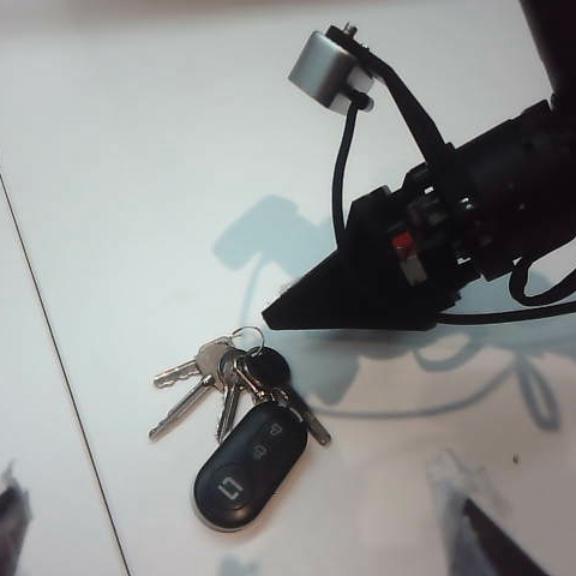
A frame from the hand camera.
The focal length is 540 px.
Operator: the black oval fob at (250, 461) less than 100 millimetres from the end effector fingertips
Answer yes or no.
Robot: No.
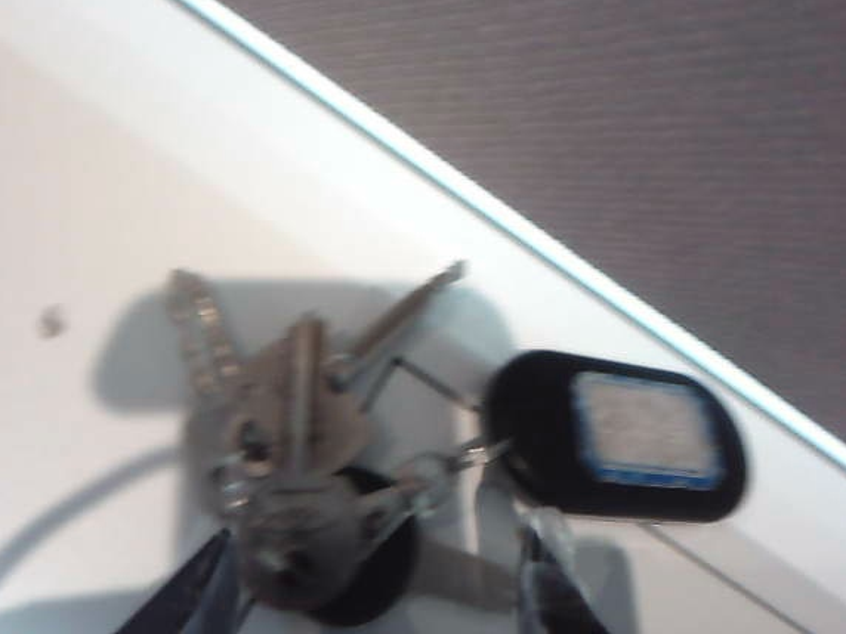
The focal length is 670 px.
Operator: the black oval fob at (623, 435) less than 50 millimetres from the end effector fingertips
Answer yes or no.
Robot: No.
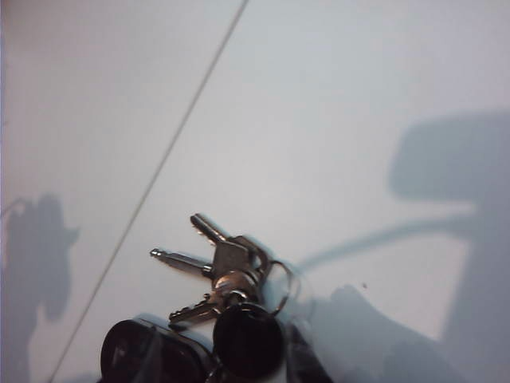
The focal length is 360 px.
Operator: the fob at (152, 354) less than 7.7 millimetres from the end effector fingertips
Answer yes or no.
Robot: No.
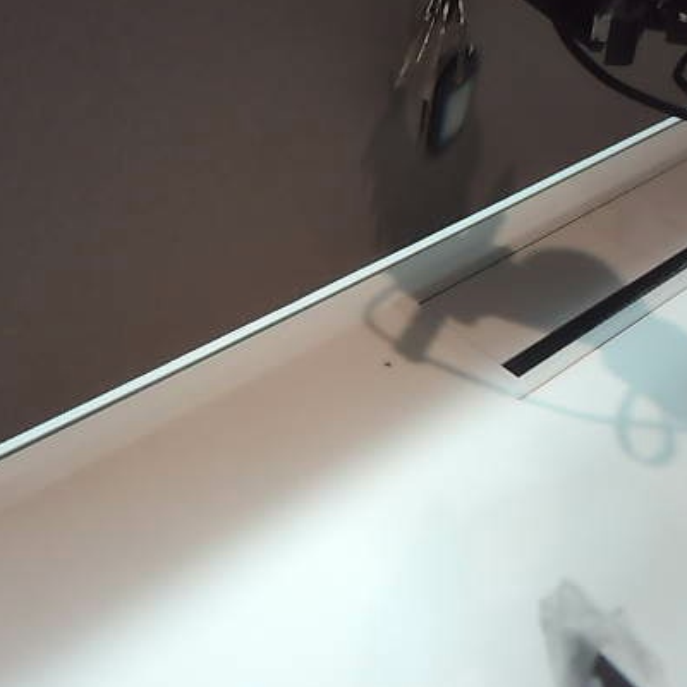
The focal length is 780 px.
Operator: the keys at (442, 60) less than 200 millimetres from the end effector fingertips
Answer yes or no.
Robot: No.
